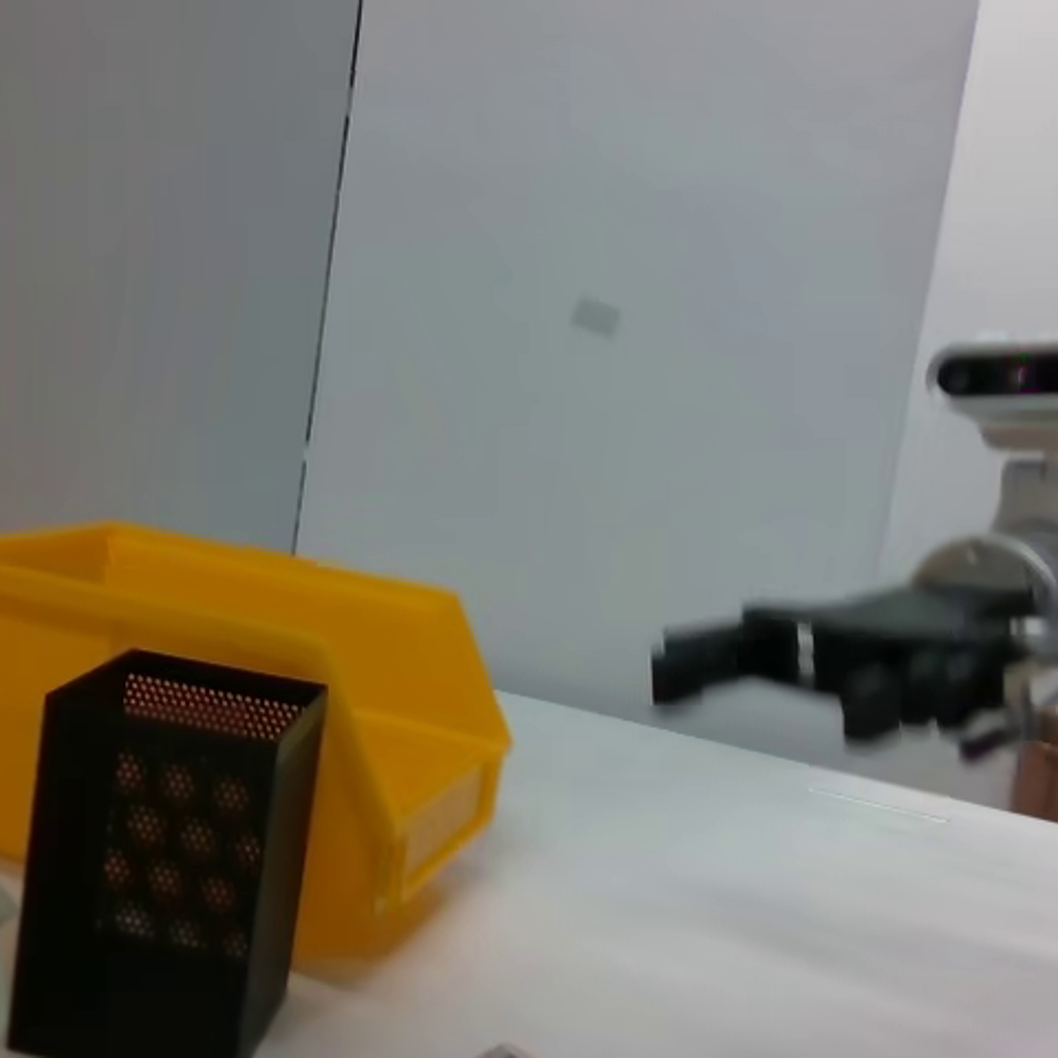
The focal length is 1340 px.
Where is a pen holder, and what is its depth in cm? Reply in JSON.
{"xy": [162, 880], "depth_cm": 39.1}
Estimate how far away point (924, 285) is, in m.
0.854
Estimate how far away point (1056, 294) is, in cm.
256.2
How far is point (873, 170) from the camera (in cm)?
85.4
